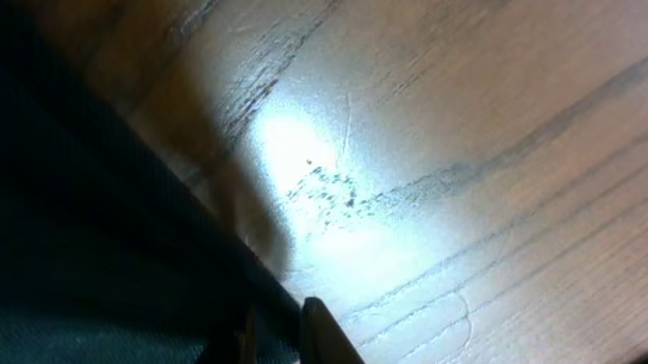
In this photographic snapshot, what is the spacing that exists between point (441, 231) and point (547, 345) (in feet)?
0.303

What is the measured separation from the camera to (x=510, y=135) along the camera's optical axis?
10.3 centimetres

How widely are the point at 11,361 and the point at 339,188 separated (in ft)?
0.248

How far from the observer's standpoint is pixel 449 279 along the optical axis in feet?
0.417

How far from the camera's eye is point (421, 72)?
0.085 meters

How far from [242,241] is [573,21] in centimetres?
7.7

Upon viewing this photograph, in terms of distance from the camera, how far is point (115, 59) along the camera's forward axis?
6.3cm

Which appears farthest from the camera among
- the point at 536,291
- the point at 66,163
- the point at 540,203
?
the point at 536,291

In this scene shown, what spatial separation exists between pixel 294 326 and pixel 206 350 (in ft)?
0.132

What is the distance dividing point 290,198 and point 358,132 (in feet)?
0.061

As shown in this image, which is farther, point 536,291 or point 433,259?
point 536,291

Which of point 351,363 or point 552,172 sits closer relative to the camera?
point 351,363

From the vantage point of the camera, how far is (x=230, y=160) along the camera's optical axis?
0.080m

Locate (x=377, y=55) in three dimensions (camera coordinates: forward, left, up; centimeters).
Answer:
(7.9, -0.9, 2.2)

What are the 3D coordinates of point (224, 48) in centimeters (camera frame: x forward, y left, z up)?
(6.8, 1.5, 2.1)

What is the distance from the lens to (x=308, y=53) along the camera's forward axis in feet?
0.244

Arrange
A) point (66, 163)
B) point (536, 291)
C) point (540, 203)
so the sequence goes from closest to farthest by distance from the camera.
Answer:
point (66, 163) → point (540, 203) → point (536, 291)

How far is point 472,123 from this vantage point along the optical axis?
97mm

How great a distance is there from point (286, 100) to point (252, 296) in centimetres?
4.6

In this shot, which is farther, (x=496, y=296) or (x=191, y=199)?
(x=496, y=296)

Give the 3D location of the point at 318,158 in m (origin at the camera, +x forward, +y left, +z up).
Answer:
(0.087, 0.001, 0.004)

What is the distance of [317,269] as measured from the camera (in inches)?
4.13

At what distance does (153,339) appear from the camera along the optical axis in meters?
0.097
